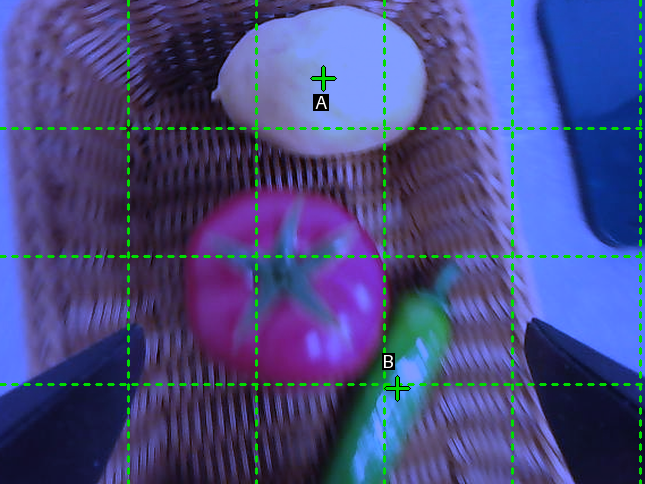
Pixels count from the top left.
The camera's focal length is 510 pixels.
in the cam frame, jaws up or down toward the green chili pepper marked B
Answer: Down from the camera's view.
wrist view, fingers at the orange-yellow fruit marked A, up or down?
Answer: Go up to aim at the orange-yellow fruit marked A.
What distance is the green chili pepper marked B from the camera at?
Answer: I'd estimate 22.5 centimeters.
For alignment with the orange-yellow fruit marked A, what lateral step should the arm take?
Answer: Roughly 0.7 centimeters to the left for the orange-yellow fruit marked A.
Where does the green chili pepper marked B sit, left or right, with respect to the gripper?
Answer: Right!
